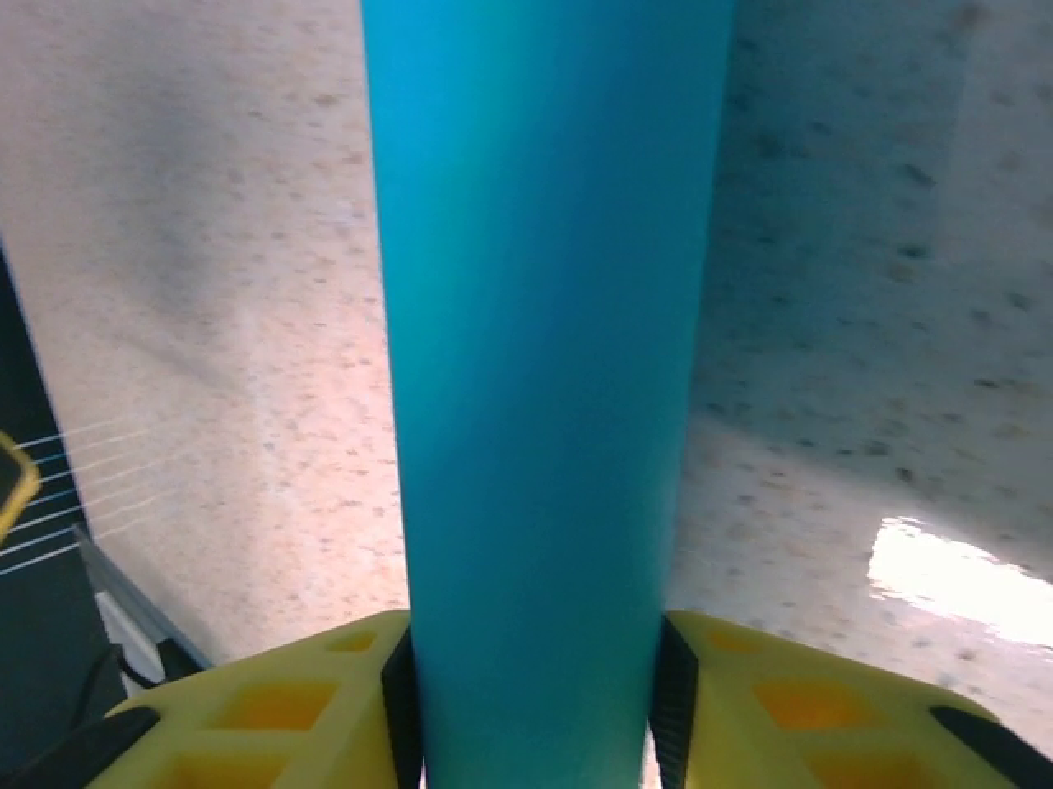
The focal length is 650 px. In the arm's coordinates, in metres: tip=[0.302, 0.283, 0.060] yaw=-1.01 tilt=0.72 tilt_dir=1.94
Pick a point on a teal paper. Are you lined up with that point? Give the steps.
Teal paper: pixel (547, 127)
Going straight down, the gripper lands at: (538, 640)
Gap right in the picture ≈ 0.014 m
Gap up in the picture ≈ 0.067 m
Picture right, in the arm's axes = (cos(yaw), sin(yaw)) = (cos(-1.01), sin(-1.01)) = (0.532, -0.847)
Picture up, in the arm's axes = (-sin(yaw), cos(yaw)) = (0.847, 0.532)
Move = gap right · picture right + gap up · picture up = 0.014 · (0.532, -0.847) + 0.067 · (0.847, 0.532) = (0.064, 0.024) m
Goal = tip + move = (0.302, 0.283) + (0.064, 0.024) = (0.366, 0.307) m
Distance to move = √(0.064² + 0.024²) = 0.068 m
Lined up (within 0.02 m)? 0.068 ≥ 0.02, so no
